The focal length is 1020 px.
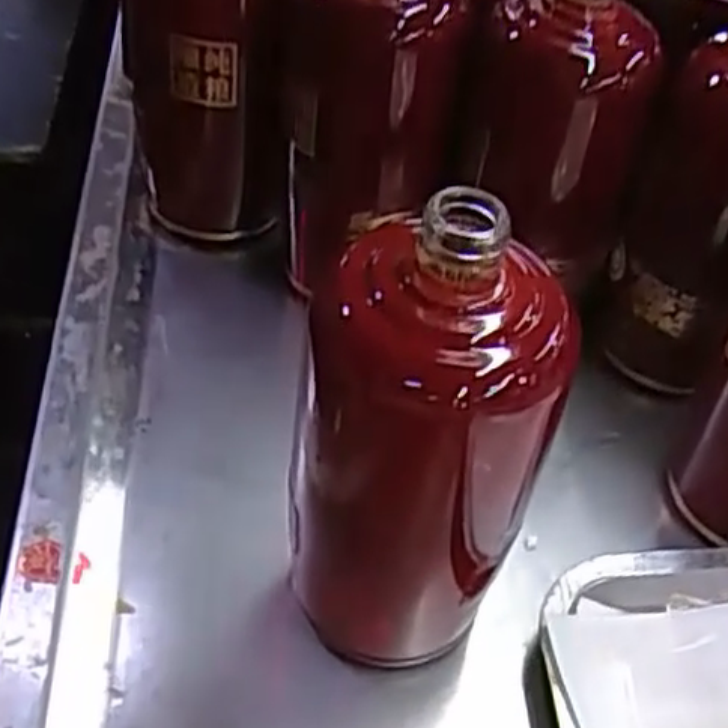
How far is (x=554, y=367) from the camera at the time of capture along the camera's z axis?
30.6 cm

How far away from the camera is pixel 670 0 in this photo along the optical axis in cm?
44.7

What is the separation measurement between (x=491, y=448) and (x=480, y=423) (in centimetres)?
1.7

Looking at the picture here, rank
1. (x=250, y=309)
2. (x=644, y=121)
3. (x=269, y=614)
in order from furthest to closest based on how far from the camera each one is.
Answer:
(x=250, y=309)
(x=644, y=121)
(x=269, y=614)

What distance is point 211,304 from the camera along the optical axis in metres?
0.53

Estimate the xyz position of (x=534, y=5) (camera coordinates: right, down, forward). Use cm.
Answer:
(7.5, -15.7, 44.9)

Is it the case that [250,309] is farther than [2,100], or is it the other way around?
[2,100]

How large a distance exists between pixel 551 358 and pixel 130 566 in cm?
21.2

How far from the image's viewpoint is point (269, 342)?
0.52 metres

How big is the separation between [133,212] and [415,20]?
0.720 feet

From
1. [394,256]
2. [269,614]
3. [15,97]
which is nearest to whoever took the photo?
[394,256]

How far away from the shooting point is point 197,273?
1.820 feet

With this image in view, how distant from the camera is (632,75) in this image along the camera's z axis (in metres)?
0.44

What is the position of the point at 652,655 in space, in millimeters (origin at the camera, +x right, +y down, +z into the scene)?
(114, 115, 394)

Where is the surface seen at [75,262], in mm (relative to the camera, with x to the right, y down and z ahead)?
(-150, -53, 542)

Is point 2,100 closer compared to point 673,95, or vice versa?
point 673,95

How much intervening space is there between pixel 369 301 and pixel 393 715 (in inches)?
6.71

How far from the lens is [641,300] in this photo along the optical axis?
0.48 metres

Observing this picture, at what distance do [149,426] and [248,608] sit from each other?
0.347ft

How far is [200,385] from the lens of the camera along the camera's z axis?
19.43 inches

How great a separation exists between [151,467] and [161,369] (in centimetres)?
5.7

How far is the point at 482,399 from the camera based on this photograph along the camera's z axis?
0.961ft

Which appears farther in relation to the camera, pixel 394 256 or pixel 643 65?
pixel 643 65
